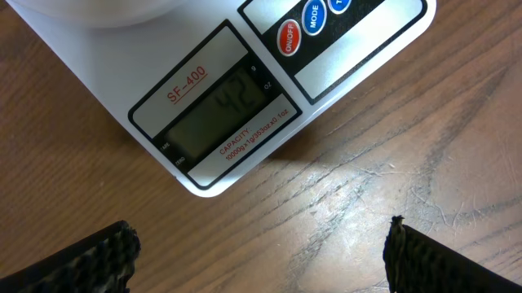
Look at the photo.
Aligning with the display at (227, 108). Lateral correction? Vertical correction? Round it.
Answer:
left by 0.02 m, then up by 0.03 m
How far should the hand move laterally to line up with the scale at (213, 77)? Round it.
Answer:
left by 0.02 m
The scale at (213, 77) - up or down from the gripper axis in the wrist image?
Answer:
up
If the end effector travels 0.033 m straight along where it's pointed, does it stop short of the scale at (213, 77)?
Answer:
yes
